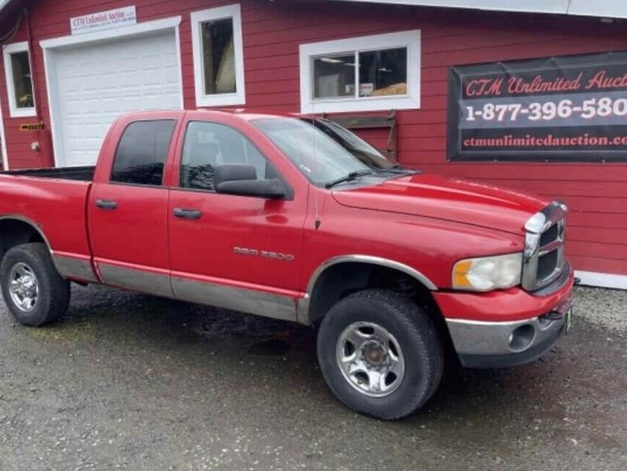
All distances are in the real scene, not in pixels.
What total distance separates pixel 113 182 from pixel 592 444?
153 inches

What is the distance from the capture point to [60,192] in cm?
478

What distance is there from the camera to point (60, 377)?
422cm

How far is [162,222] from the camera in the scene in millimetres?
4233

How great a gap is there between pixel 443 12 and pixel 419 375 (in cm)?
507

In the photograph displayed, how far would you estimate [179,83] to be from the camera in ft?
30.9

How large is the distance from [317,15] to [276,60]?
3.00ft

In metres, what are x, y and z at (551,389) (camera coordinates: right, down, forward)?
(1.68, 1.09, 3.99)

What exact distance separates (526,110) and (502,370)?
135 inches

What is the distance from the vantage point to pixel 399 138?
7424 mm

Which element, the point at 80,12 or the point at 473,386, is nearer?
the point at 473,386

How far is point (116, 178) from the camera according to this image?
15.0 feet

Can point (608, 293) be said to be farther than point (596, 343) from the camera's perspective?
Yes

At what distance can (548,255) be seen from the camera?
3.57m

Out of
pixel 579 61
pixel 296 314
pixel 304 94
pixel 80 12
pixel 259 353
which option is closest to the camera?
pixel 296 314

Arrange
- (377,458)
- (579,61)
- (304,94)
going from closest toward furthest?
(377,458) < (579,61) < (304,94)

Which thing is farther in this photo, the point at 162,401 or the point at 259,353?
the point at 259,353

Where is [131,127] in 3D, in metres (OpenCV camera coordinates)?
(-1.52, -0.90, 4.62)

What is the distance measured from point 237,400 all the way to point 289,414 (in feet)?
1.35

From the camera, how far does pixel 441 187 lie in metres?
3.87

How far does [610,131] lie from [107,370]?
5558 millimetres

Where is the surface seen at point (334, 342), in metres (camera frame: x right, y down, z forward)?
(0.14, 0.69, 3.61)

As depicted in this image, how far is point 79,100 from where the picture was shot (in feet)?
36.0
